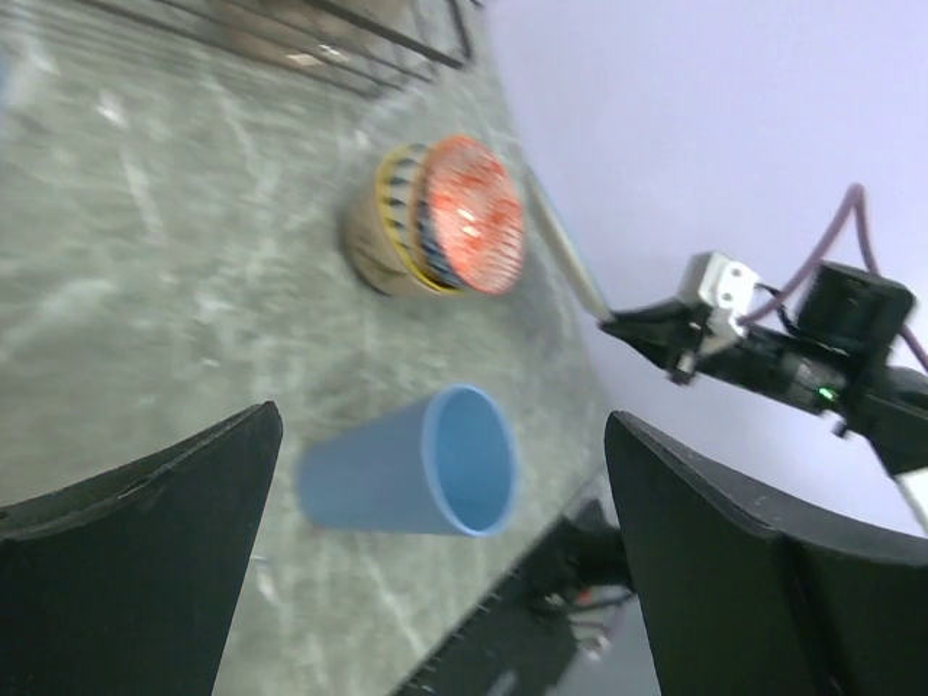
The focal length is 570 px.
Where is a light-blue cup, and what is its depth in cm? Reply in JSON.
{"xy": [429, 467], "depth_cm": 29.5}
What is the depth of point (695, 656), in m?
0.09
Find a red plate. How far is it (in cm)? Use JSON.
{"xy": [474, 209], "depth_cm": 48.5}
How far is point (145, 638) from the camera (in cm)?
8.9
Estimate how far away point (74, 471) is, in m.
0.28
